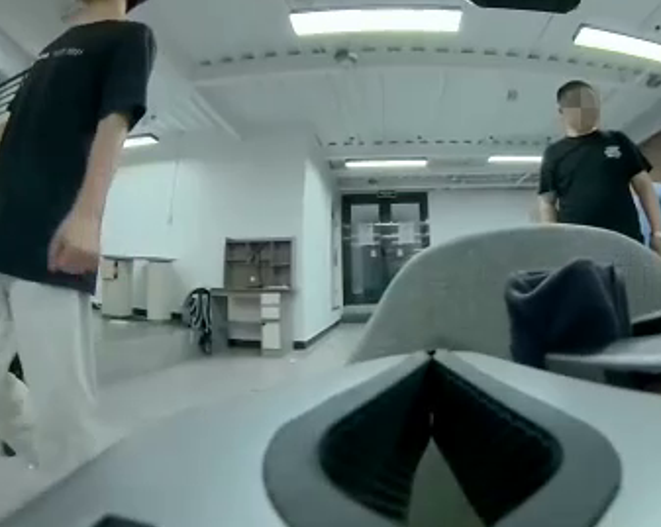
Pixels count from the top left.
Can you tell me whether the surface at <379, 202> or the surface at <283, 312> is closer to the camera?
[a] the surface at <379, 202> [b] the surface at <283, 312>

b

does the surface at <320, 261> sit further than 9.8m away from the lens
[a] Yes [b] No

b

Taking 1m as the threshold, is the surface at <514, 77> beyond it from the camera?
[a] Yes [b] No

a

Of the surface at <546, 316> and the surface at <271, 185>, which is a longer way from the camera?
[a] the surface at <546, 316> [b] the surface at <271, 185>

b

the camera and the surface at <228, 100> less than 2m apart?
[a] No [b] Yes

a

